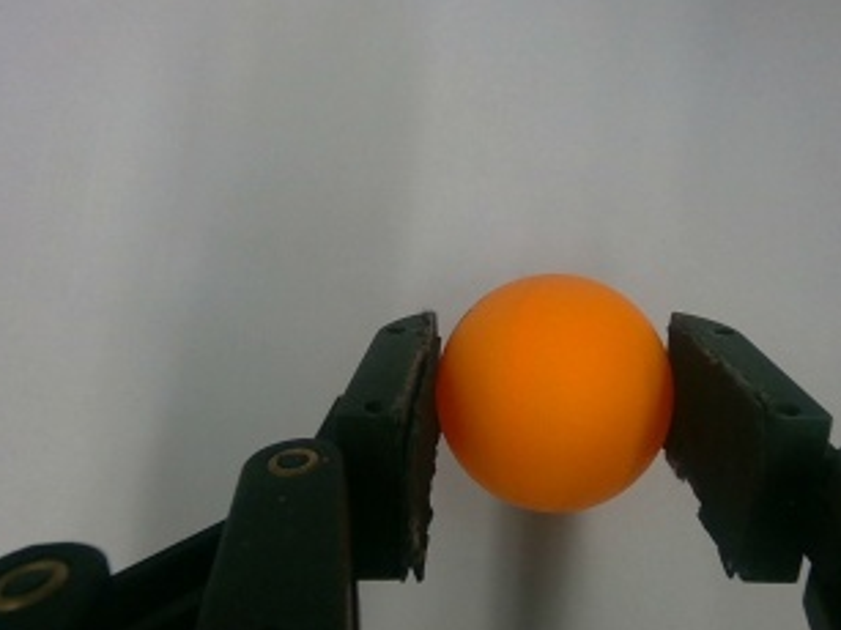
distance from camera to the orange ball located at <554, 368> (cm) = 7.6
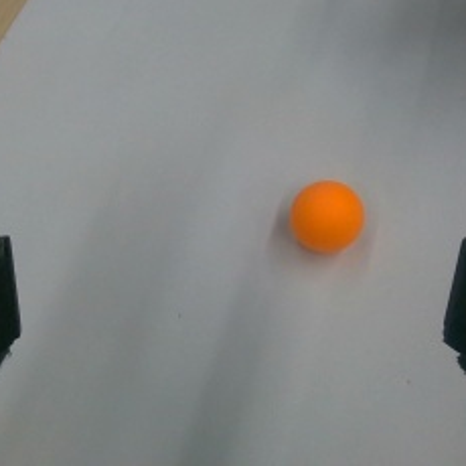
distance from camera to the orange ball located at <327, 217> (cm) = 23.3
